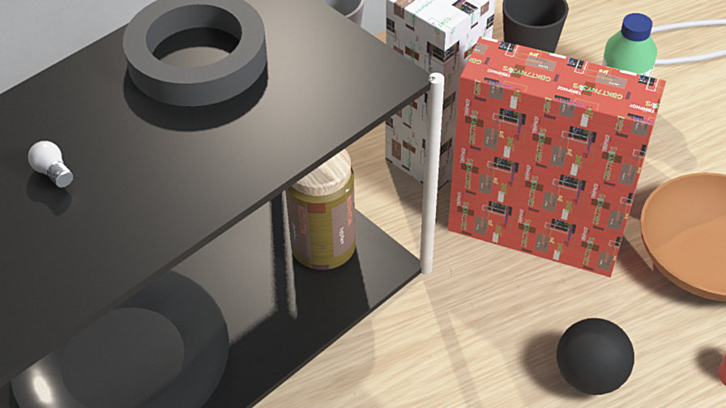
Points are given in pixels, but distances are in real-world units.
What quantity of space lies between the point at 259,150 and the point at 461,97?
21.4cm

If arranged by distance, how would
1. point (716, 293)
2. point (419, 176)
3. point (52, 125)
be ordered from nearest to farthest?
1. point (52, 125)
2. point (716, 293)
3. point (419, 176)

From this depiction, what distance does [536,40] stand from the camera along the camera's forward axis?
1.146 meters

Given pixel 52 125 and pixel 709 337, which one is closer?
pixel 52 125

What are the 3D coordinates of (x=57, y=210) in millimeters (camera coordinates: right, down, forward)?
(-217, 5, 756)

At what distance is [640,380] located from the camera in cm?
95.0

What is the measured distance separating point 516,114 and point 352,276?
0.751 feet

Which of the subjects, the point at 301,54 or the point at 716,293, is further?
the point at 716,293

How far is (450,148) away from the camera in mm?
1067

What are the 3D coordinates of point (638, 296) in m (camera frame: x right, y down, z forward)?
(0.261, 0.088, 1.009)

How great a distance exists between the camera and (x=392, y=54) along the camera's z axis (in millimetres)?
860

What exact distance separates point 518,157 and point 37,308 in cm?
44.5

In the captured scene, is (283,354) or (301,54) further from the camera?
(283,354)

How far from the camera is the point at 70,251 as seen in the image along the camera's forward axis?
2.404ft

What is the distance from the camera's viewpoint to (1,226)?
748 millimetres

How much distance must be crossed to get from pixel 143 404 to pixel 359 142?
0.374 meters

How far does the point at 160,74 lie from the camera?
2.666 ft

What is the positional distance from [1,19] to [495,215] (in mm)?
1566

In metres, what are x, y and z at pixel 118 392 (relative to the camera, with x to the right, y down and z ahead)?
(-0.214, 0.165, 0.934)

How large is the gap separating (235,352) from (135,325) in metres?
0.098

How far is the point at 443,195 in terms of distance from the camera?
1.094 meters

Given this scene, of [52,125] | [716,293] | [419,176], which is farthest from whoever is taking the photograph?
[419,176]

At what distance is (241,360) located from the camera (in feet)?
3.144
